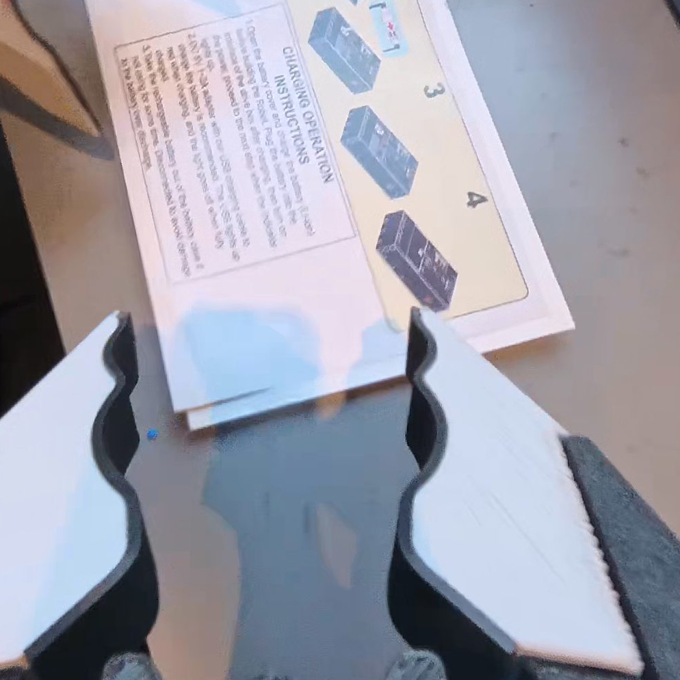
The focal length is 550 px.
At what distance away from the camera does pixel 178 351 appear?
0.183 metres

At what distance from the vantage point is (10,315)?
0.273 metres

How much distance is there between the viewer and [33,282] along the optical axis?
0.282m

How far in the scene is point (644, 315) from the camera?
7.80 inches

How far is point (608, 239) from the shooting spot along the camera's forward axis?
0.205 metres

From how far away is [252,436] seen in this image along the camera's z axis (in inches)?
7.04

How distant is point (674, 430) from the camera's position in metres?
0.188

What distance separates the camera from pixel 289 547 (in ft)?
0.559
